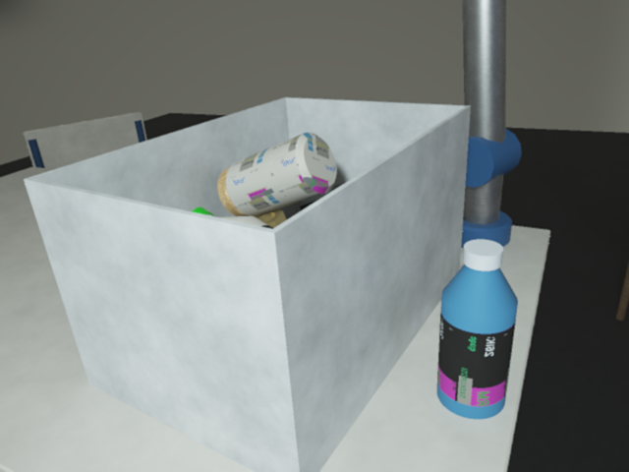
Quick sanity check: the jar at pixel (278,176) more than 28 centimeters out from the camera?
yep
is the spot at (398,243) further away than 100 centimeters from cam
nope
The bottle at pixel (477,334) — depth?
Roughly 40.2 centimeters.
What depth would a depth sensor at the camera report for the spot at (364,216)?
The spot at (364,216) sits about 38.6 centimeters away.
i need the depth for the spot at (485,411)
Its depth is about 43.5 centimeters.
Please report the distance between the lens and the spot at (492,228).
Around 70.6 centimeters.
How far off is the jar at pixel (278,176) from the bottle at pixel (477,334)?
Around 25.3 centimeters, point to point.
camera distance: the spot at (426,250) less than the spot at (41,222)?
nope
